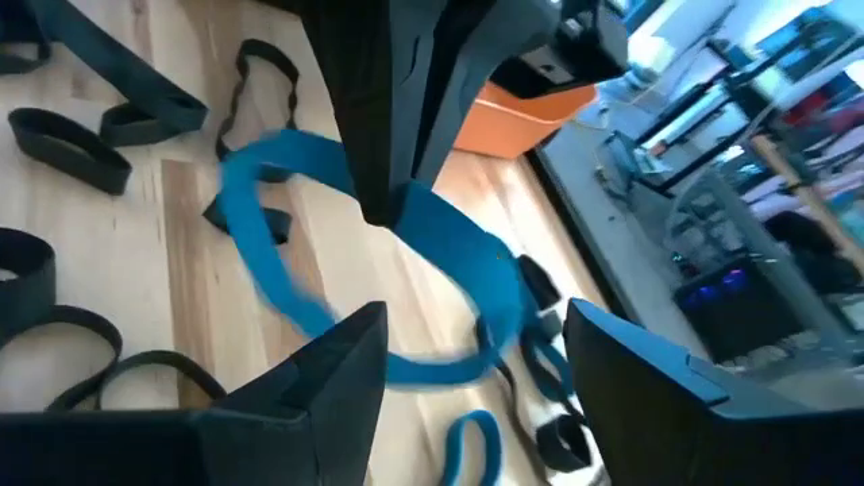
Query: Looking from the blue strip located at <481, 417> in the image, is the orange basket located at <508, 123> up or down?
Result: up
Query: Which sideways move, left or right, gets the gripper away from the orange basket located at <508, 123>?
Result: left
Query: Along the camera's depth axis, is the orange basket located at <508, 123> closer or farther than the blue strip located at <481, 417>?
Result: farther
